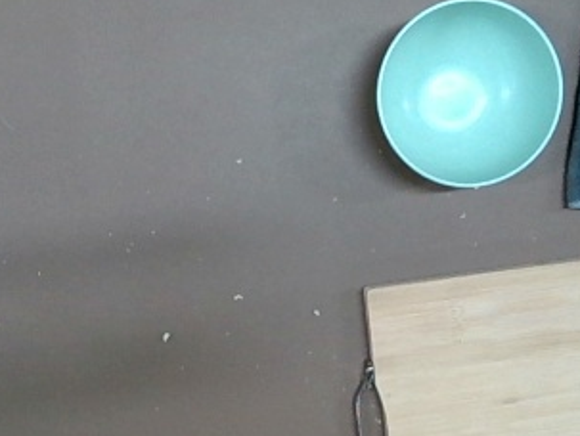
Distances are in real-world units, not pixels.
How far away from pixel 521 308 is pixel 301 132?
22.3 cm

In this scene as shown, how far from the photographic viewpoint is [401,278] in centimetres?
59.7

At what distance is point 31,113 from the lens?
1.868ft

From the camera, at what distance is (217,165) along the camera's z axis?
0.58 metres

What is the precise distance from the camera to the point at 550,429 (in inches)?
23.77

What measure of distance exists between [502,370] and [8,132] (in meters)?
0.43

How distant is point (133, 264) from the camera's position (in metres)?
0.58

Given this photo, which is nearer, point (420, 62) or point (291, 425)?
point (420, 62)

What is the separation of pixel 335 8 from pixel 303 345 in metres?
0.27

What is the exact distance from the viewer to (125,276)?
58.5 cm

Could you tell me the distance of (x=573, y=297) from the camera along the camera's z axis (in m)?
0.59

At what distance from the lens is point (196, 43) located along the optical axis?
0.57 metres

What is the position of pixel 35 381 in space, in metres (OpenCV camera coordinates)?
(-0.207, 0.133, 0.589)

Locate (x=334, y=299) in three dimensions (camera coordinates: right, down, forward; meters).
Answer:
(0.035, 0.066, 0.596)

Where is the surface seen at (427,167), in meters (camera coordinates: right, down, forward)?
(0.100, -0.037, 0.549)

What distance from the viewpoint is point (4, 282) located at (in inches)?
22.84

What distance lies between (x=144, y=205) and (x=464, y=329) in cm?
27.2

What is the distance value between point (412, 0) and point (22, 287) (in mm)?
380

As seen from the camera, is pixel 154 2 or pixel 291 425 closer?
pixel 154 2

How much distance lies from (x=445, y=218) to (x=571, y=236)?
103mm
